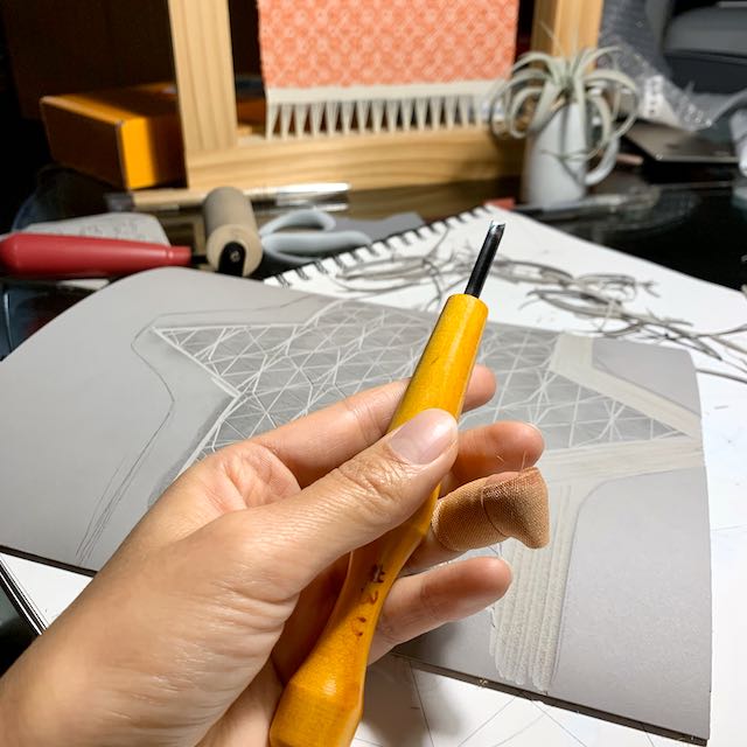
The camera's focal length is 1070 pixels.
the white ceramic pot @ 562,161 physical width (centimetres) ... 8.7
